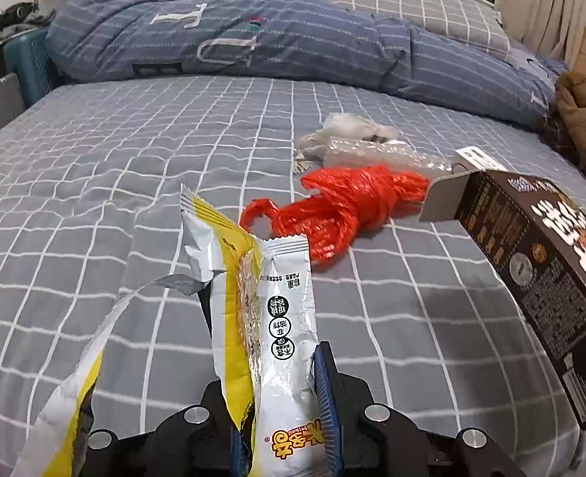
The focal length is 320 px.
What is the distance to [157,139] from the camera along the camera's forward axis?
422 millimetres

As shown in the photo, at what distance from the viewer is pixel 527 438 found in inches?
5.76

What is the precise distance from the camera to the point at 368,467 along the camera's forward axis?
5.5 centimetres

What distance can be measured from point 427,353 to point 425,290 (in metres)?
0.062

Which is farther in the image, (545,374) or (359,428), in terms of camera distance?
(545,374)

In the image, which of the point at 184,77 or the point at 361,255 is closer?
the point at 361,255

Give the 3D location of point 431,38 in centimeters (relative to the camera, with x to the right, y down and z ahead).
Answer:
(37.7, -56.2, 69.7)

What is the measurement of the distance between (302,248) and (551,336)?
13.5 cm

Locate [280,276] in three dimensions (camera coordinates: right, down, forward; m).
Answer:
(-0.005, 0.017, 0.141)

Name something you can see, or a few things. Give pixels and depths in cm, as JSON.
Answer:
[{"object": "bed", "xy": [79, 188], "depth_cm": 31.4}, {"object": "yellow snack wrapper", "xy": [271, 334], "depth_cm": 11.9}, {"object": "red plastic bag", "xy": [340, 208], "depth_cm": 26.8}]

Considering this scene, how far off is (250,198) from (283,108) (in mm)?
334

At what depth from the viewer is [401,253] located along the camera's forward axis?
279mm

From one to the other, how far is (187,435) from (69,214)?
1.007 ft

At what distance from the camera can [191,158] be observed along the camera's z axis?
369 millimetres

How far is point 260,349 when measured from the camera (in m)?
0.110

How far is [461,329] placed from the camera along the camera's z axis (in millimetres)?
213

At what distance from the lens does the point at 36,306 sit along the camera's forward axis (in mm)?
191
